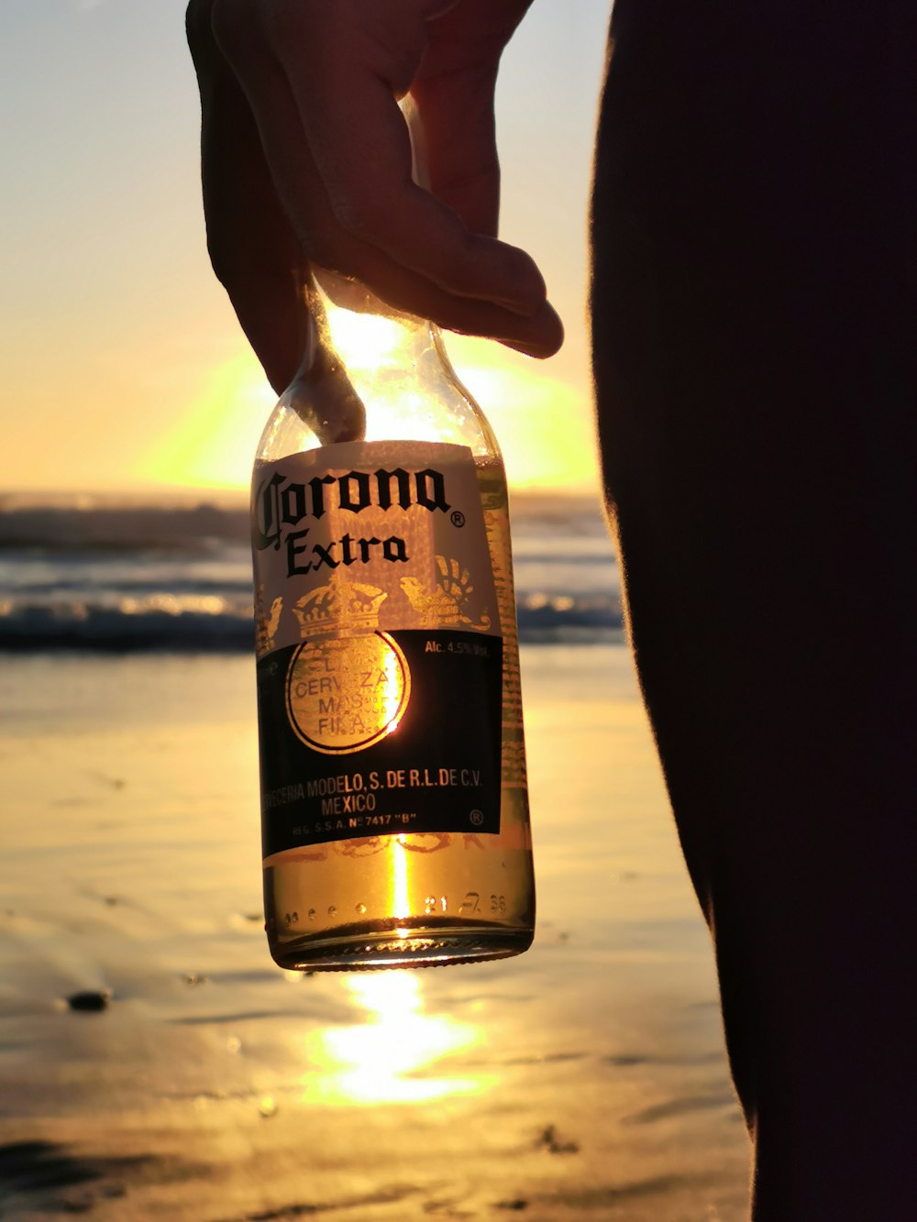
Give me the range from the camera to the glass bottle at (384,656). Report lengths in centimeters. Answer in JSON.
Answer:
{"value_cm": 56.9}
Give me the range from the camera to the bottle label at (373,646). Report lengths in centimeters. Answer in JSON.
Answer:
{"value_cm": 56.9}
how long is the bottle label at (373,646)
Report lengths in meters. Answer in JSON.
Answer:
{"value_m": 0.090}
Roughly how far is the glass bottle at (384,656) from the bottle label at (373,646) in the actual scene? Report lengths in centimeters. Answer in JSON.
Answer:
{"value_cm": 0.3}
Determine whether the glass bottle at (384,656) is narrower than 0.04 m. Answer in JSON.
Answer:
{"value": false}
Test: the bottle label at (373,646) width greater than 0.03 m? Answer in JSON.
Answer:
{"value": true}
